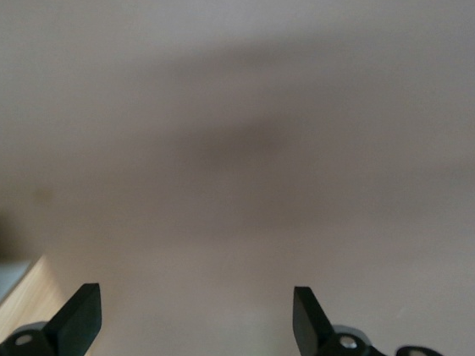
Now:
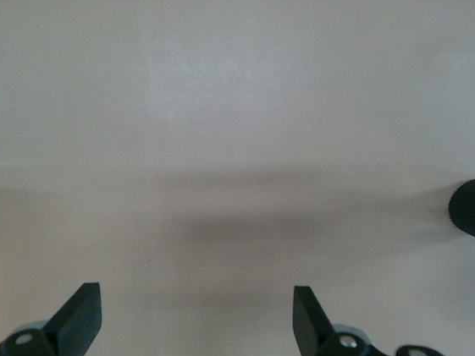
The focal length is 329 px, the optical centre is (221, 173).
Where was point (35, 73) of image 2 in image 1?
[70, 81]
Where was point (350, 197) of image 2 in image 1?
[457, 177]
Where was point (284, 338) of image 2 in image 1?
[375, 318]
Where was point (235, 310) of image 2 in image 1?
[323, 299]
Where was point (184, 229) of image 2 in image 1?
[264, 230]
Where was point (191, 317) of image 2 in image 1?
[278, 308]
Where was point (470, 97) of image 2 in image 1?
out of view
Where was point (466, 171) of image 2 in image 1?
out of view
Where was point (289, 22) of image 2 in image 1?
out of view
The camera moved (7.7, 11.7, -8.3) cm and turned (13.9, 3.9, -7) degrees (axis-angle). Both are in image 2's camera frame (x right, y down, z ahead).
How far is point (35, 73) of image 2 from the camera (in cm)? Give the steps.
Same point in image 1: (70, 81)
Lens distortion: small
Corrected for the turn = (70, 81) rotated by (-13.9, -3.9, 7) degrees = (57, 143)
Shift in y = 143 - 73 = 70 px
Pixels from centre = 143 - 173 = -30 px
Depth = (focal length * move down - pixels from centre * move ahead) / shift = (329 * 11.7 - (-30) * (-8.3)) / 70 = (3849.3 - 249) / 70 = 3600.3 / 70 = 51.4 cm
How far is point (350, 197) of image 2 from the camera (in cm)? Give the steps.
Same point in image 1: (457, 177)
Lens distortion: small
Corrected for the turn = (457, 177) rotated by (-13.9, -3.9, 7) degrees = (427, 284)
Shift in y = 284 - 197 = 87 px
Pixels from centre = 284 - 173 = 111 px
Depth = (focal length * move down - pixels from centre * move ahead) / shift = (329 * 11.7 - 111 * (-8.3)) / 87 = (3849.3 - (-921.3)) / 87 = 4770.6 / 87 = 54.8 cm
